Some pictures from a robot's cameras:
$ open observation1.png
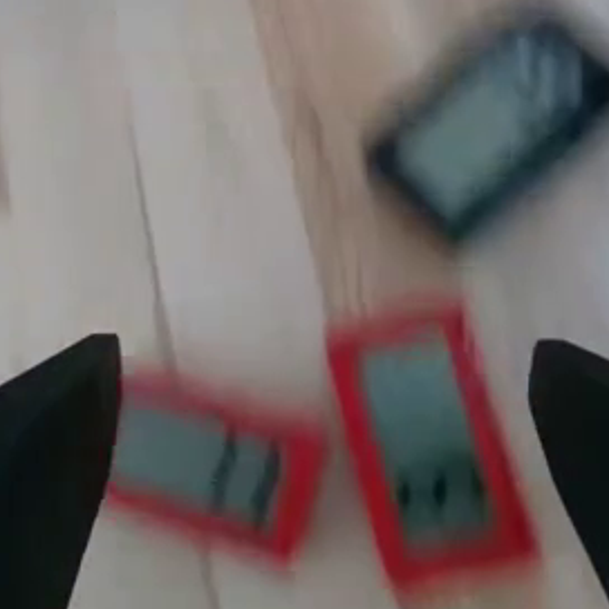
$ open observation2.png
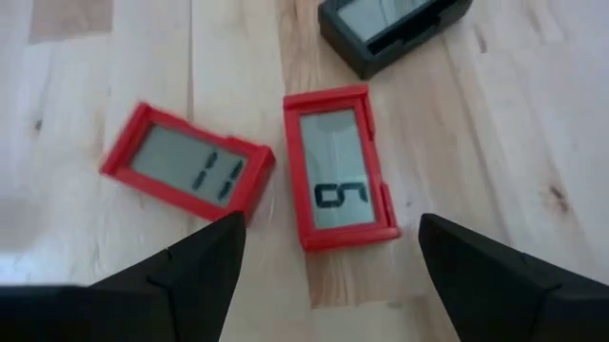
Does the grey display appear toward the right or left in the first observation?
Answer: right
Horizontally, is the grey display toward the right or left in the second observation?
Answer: left
